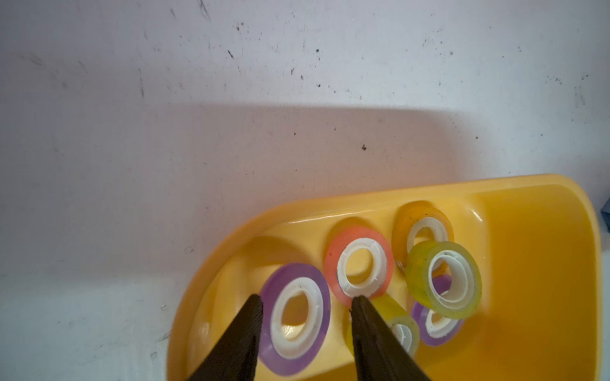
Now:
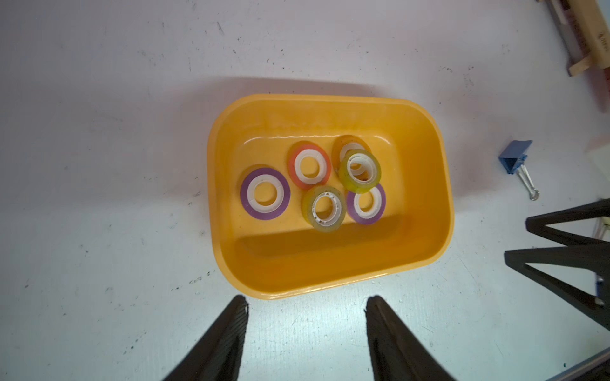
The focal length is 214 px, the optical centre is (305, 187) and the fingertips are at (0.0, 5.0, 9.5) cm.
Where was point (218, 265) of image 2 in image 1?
out of view
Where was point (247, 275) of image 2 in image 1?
out of view
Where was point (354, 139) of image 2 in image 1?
[430, 212]
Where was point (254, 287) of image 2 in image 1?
out of view
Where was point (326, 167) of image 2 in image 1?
[386, 265]
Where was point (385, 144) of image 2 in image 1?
[470, 212]
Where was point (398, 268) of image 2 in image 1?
out of view
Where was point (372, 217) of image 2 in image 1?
[445, 334]
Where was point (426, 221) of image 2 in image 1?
[536, 349]
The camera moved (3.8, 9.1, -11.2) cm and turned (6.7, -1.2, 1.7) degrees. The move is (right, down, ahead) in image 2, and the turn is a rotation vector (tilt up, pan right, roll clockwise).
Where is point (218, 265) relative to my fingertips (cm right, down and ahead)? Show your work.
In image 1: out of view, so can't triangulate
Estimated depth ≈ 16.5 cm
Right of the camera ≈ -6.7 cm
Down from the camera ≈ 5.6 cm
Offset = (right, down, depth) − fingertips = (-6.7, 5.6, 16.5) − (0.0, 5.0, 9.5) = (-6.7, 0.6, 7.0) cm
Between the fingers? no
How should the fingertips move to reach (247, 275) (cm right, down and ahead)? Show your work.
In image 1: out of view, so can't triangulate
Estimated depth ≈ 19.1 cm
Right of the camera ≈ -5.2 cm
Down from the camera ≈ 7.3 cm
Offset = (right, down, depth) − fingertips = (-5.2, 7.3, 19.1) − (0.0, 5.0, 9.5) = (-5.2, 2.3, 9.6) cm
Between the fingers? no
